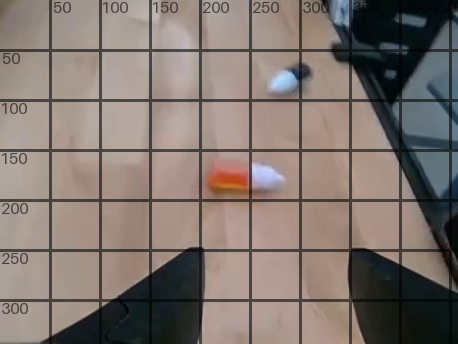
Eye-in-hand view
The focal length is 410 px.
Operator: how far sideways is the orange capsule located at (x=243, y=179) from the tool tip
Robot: I'd say 1.0 centimetres to the left.
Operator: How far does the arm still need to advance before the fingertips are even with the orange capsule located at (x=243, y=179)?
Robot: 15.6 centimetres.
